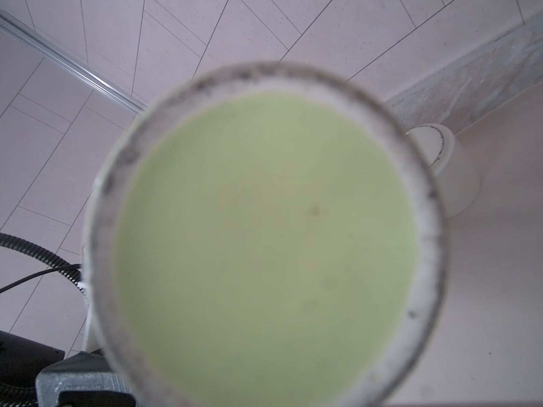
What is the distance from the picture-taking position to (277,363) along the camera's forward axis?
0.266 ft

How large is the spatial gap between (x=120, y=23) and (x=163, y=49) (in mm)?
96

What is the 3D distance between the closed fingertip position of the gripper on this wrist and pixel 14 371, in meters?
0.212

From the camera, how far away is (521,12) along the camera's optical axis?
347mm

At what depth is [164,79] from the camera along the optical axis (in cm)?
62.7

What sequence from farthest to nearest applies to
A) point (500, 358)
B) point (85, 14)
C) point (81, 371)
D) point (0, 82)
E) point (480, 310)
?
1. point (0, 82)
2. point (85, 14)
3. point (480, 310)
4. point (500, 358)
5. point (81, 371)

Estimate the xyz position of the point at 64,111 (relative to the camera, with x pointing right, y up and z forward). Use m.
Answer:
(-0.589, 0.245, 0.636)

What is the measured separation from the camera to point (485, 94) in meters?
0.327

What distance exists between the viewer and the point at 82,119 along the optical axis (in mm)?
658

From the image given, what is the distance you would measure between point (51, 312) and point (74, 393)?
653mm

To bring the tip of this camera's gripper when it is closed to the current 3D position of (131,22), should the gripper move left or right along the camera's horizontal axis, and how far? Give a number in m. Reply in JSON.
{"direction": "left", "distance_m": 0.303}

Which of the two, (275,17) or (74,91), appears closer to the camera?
(275,17)

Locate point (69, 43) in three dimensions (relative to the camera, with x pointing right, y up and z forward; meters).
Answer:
(-0.539, 0.397, 0.608)

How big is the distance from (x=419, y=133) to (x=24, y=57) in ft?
3.075

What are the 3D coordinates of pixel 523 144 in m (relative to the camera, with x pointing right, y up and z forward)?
(0.270, 0.058, 0.265)

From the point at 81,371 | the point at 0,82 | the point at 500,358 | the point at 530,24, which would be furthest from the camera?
the point at 0,82

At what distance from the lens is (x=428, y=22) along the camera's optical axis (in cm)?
38.1

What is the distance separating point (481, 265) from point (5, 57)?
1051 mm

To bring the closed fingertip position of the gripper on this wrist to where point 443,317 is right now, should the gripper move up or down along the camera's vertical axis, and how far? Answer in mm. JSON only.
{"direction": "down", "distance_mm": 57}

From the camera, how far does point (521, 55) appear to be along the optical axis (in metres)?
0.317

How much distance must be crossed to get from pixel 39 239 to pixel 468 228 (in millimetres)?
884

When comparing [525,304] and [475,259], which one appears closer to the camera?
[525,304]

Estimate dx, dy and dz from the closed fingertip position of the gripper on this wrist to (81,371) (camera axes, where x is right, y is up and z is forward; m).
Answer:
(-0.097, -0.028, 0.022)

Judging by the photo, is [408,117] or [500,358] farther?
[408,117]

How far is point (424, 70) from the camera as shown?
43.4cm

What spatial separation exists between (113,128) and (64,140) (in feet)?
0.420

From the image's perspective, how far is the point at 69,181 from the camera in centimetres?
61.8
